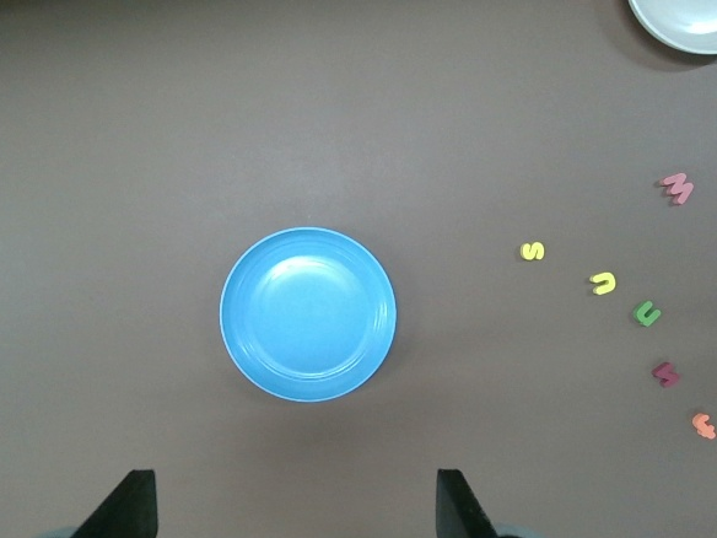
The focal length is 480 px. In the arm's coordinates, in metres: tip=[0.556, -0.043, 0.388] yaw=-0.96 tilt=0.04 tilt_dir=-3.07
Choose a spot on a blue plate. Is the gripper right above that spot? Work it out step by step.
Blue plate: pixel (308, 313)
Where the gripper would land: (325, 313)
Gap right in the picture ≈ -0.020 m
Gap up in the picture ≈ -0.001 m
Picture right, in the arm's axes = (cos(yaw), sin(yaw)) = (cos(-0.96), sin(-0.96)) = (0.574, -0.819)
Picture up, in the arm's axes = (-sin(yaw), cos(yaw)) = (0.819, 0.574)
Move = gap right · picture right + gap up · picture up = -0.020 · (0.574, -0.819) + (-0.001) · (0.819, 0.574) = (-0.012, 0.016) m
Goal = tip + move = (0.556, -0.043) + (-0.012, 0.016) = (0.544, -0.027) m
Distance to move = √((-0.012)² + 0.016²) = 0.02000 m
Lined up (within 0.02 m)? 0.02000 ≥ 0.02, so no
